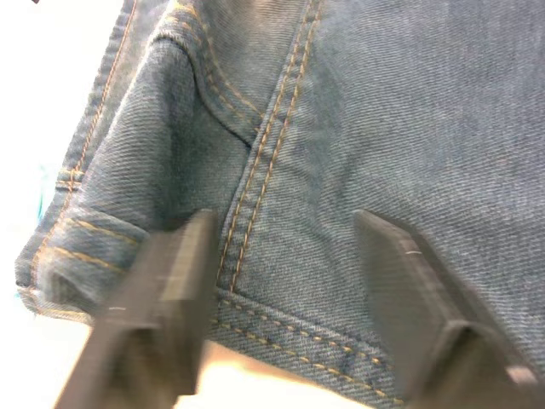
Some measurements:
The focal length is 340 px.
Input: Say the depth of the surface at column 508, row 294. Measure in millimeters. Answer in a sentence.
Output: From where the picture was taken, the surface at column 508, row 294 is about 83 millimeters away.
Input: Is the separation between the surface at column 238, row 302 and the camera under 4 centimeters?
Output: no
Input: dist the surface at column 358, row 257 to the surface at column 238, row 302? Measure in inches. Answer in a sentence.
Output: Between the surface at column 358, row 257 and the surface at column 238, row 302, the distance is 1.5 inches.
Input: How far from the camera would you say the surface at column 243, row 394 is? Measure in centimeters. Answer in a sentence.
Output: The surface at column 243, row 394 lies at roughly 9.7 centimeters from the camera.
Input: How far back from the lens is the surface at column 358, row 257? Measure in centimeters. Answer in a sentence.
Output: The camera is separated from the surface at column 358, row 257 by 9.8 centimeters.
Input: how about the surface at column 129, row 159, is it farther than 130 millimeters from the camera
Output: no
